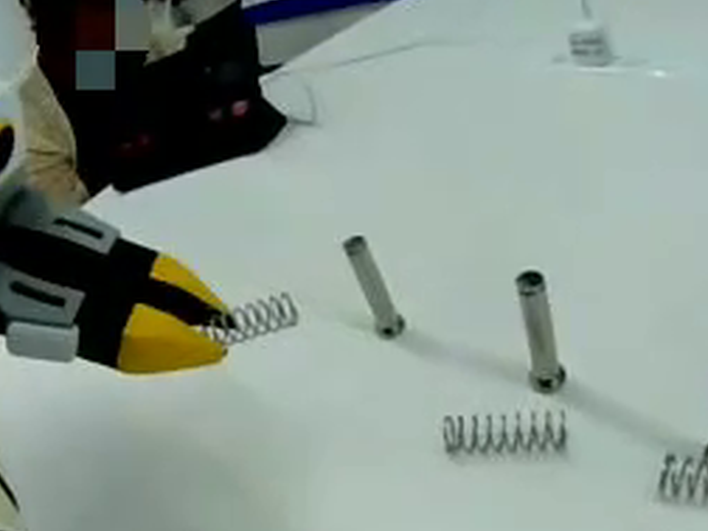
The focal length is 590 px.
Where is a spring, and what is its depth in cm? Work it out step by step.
Pixel: (532, 431)
Endpoints: (442, 432), (566, 432)
Apparent size = 566 - 442 = 124 px
Real size ≈ 5.3 cm
Depth = focal length · real size / apparent size = 590 · 5.3 / 124 = 25.2 cm
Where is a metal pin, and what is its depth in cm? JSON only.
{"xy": [386, 318], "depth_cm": 30.7}
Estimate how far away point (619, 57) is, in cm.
47.9
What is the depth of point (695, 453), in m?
0.196
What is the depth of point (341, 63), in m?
0.748
